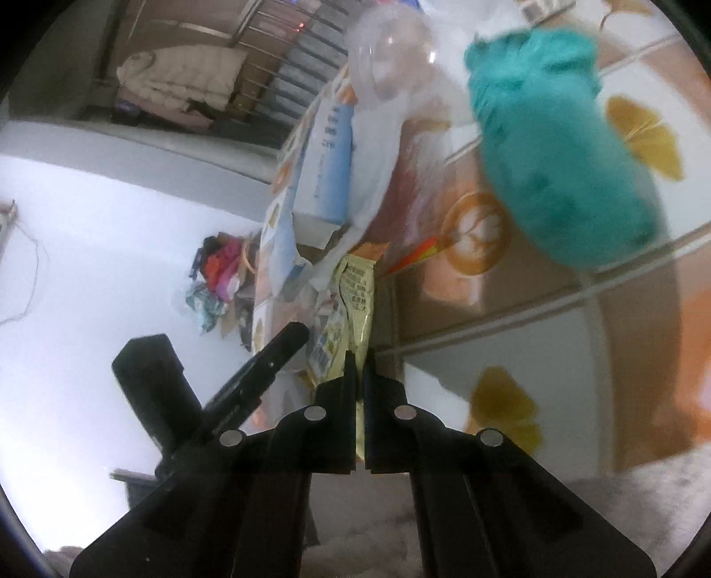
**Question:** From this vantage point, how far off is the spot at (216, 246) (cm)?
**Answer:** about 123.5 cm

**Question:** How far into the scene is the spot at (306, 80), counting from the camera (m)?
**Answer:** about 1.724 m

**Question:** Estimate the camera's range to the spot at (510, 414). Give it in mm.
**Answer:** about 95 mm

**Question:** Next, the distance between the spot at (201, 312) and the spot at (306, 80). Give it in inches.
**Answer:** about 76.5 in

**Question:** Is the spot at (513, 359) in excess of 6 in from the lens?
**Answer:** no

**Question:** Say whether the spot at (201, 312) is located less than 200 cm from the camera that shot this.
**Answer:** yes

